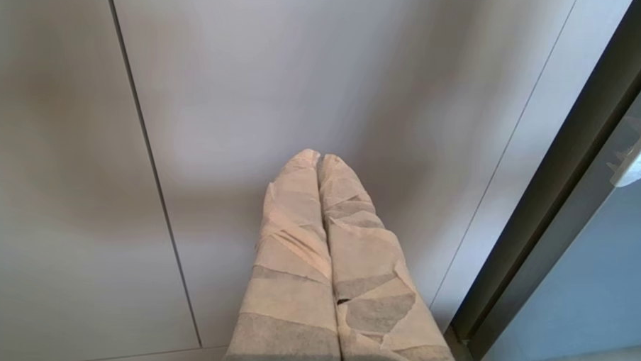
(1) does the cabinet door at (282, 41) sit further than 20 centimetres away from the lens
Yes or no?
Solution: Yes.
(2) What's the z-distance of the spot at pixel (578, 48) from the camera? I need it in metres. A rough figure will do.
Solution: 0.56 metres.
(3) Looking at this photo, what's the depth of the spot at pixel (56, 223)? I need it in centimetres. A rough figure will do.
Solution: 56 centimetres.
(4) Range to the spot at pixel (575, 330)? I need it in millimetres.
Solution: 963 millimetres.
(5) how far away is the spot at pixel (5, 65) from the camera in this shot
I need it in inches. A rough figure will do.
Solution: 16 inches.
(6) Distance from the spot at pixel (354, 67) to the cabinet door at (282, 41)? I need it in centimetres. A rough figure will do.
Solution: 8 centimetres.
